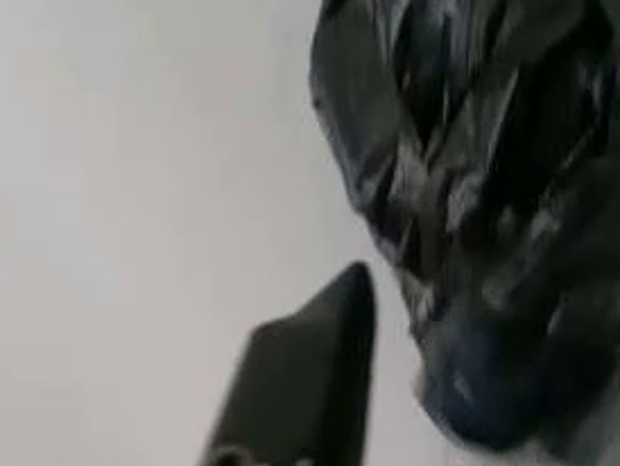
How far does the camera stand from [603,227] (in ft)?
0.349

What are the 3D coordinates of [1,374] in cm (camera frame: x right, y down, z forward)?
(-12.3, 4.4, 32.0)

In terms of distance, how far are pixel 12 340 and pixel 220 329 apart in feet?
0.397

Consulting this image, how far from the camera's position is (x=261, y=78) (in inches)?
7.71

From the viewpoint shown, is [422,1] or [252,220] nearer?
[422,1]

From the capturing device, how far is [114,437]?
0.905ft

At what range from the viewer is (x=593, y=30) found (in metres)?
0.108

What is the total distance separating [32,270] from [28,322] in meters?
0.019

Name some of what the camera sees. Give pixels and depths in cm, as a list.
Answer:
- dark knot (478,145): 11.3 cm

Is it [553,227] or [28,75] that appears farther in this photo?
[28,75]

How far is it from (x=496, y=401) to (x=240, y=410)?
4.3 cm

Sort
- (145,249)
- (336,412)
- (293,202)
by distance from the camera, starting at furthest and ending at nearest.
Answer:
(145,249) → (293,202) → (336,412)

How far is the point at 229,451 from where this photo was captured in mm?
95

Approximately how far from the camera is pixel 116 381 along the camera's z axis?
0.879ft

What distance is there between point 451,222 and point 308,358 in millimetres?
29

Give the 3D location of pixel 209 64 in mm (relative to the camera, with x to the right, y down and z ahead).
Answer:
(-26, -34, 208)

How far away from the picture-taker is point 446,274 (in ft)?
0.395

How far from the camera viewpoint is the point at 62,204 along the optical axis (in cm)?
26.7
